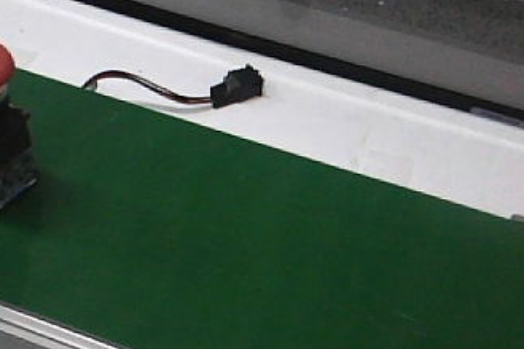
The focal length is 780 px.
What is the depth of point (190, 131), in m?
0.420
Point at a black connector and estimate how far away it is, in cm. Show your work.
Location: (241, 85)
Edge pixels: (210, 96), (261, 77)
Size in pixels = sqrt((261 - 210)**2 + (96 - 77)**2) = 54 px
Actual size ~ 3.9 cm
Depth = focal length * actual size / size in pixels = 780 * 3.9 / 54 = 56.3 cm
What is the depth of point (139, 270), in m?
0.357
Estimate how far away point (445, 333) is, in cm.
34.5
